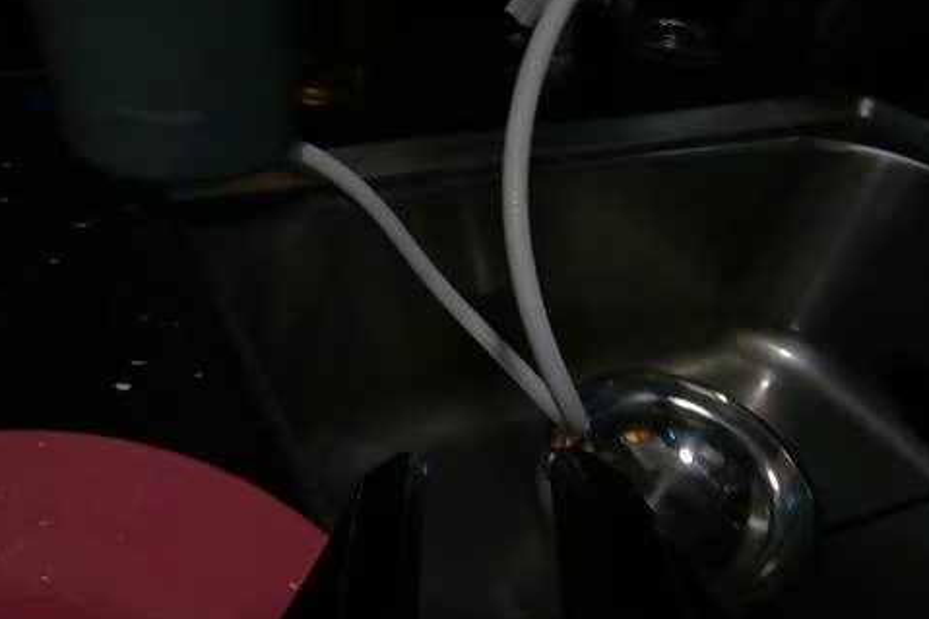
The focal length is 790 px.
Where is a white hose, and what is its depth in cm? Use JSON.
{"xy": [307, 156], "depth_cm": 37.1}
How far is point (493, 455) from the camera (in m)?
0.514
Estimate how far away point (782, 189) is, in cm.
56.0
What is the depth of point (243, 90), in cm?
32.5
